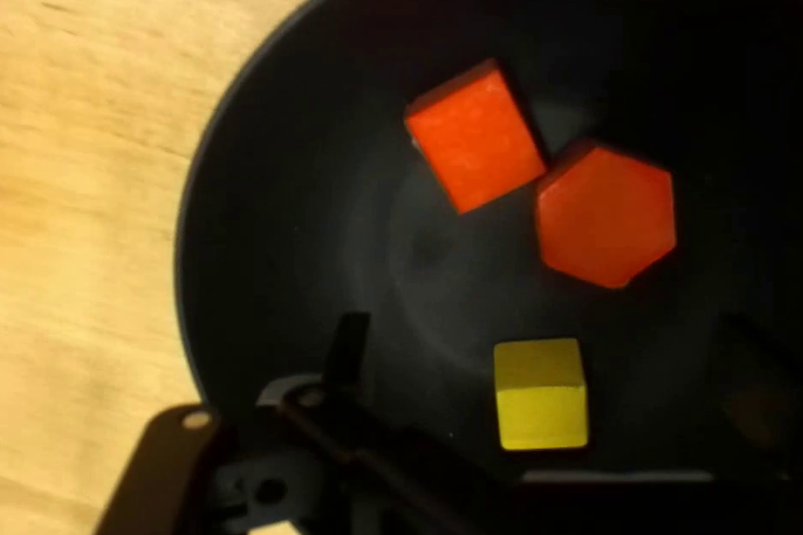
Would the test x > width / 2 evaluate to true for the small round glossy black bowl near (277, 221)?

No.

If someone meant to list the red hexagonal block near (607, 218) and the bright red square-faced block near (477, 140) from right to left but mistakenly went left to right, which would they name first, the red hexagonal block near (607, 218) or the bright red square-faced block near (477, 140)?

The bright red square-faced block.

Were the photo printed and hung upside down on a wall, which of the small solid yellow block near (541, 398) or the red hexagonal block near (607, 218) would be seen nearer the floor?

The red hexagonal block.

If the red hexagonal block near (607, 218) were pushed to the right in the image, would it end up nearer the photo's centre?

No.

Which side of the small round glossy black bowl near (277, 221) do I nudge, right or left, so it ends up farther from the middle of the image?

Right.

